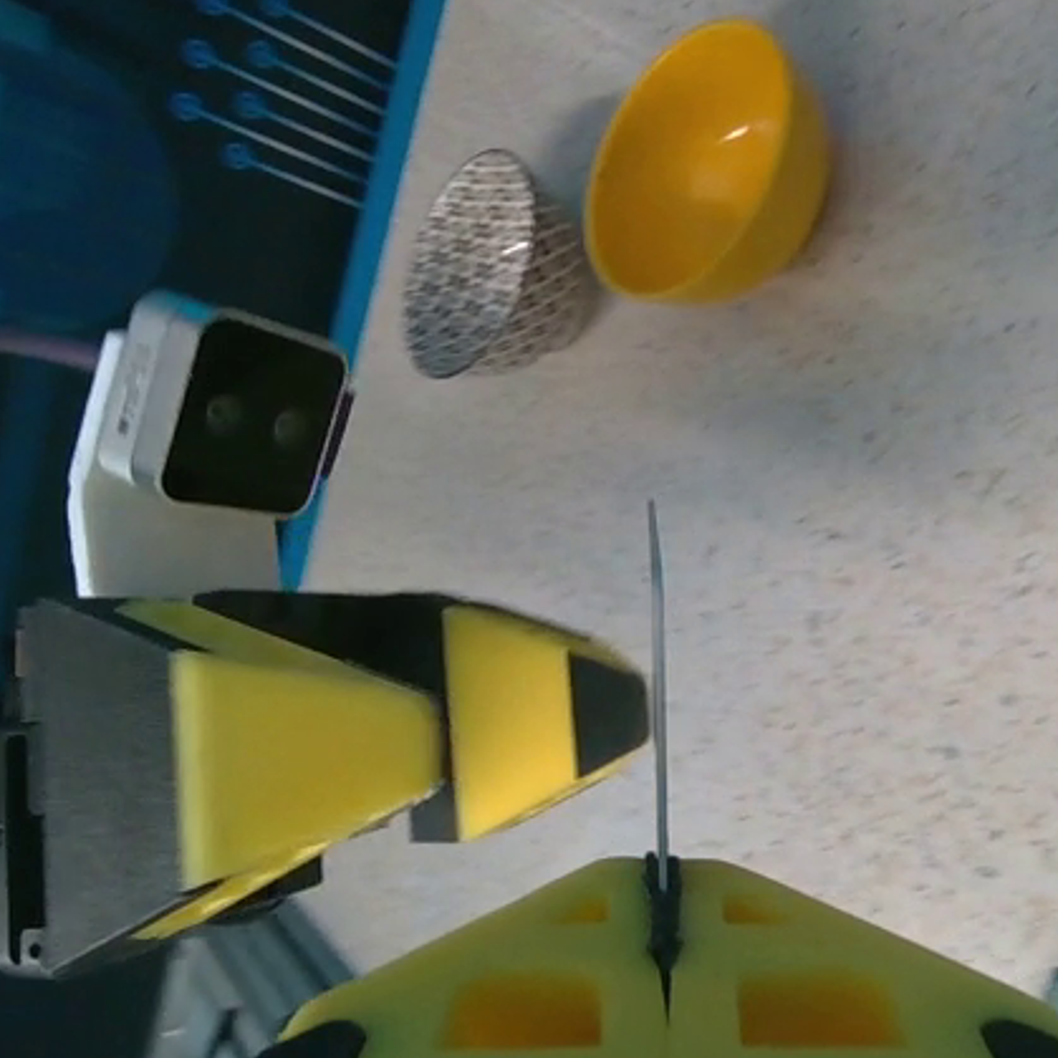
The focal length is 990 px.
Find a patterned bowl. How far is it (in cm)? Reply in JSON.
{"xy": [481, 284], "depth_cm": 52.5}
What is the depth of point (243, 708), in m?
0.146
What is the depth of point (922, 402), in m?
0.354
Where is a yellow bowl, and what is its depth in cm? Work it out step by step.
Position in the image: (710, 170)
Edge pixels: (708, 26), (708, 301)
Size in the image = 301 - 26 = 275 px
Physical size ≈ 10.9 cm
Distance = focal length × physical size / size in the image = 990 × 10.9 / 275 = 39.2 cm
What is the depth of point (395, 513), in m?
0.629
